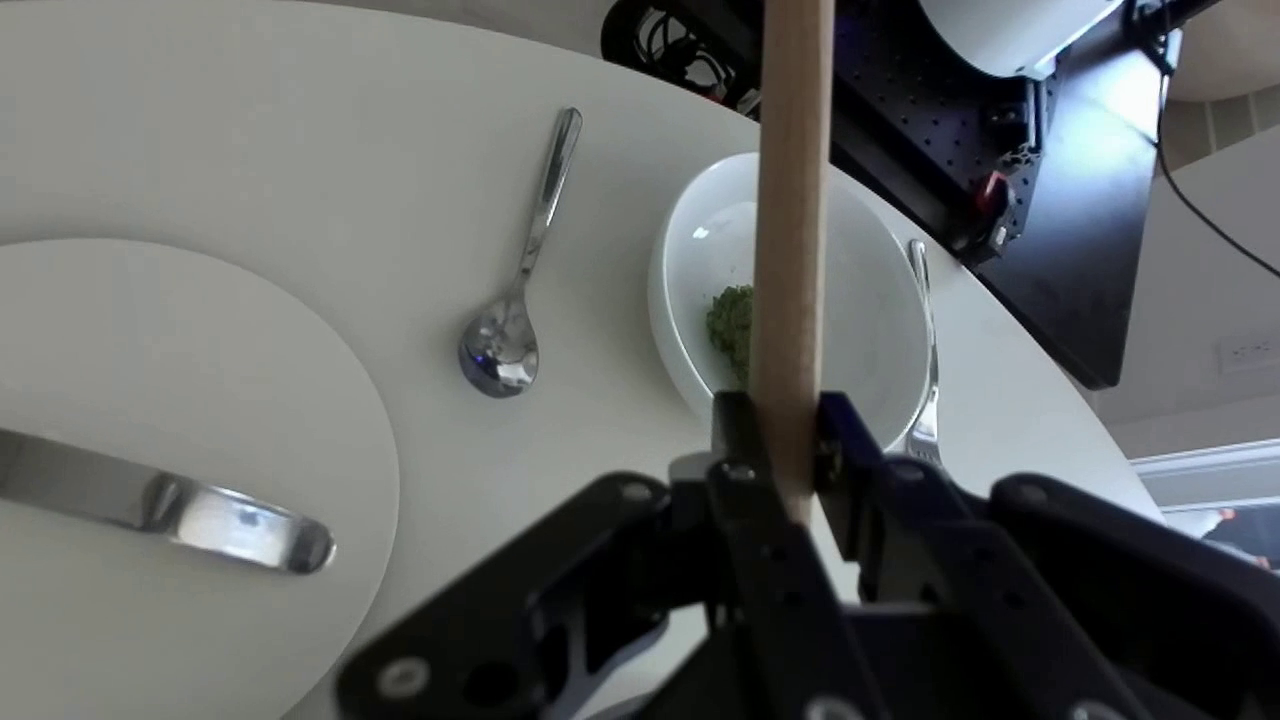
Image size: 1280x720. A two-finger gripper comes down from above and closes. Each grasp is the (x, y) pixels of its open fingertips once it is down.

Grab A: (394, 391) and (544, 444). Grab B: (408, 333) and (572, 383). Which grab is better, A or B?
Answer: B

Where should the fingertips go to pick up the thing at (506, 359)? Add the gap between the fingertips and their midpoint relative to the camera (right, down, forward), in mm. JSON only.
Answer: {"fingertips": [[437, 333], [550, 357]], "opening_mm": 56, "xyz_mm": [-72, -8, 354]}

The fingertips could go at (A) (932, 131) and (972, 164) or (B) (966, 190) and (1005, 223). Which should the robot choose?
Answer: B

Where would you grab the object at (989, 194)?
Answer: [[955, 221], [984, 284]]

